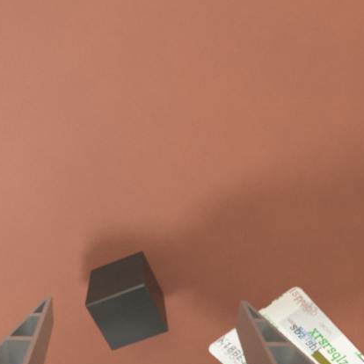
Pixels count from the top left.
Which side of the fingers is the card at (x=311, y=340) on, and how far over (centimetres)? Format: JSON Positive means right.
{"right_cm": 8.3}
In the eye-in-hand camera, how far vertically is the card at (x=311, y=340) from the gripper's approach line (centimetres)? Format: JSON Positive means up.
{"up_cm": -3.8}
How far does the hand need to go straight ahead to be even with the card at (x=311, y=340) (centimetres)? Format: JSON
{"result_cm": 2.1}
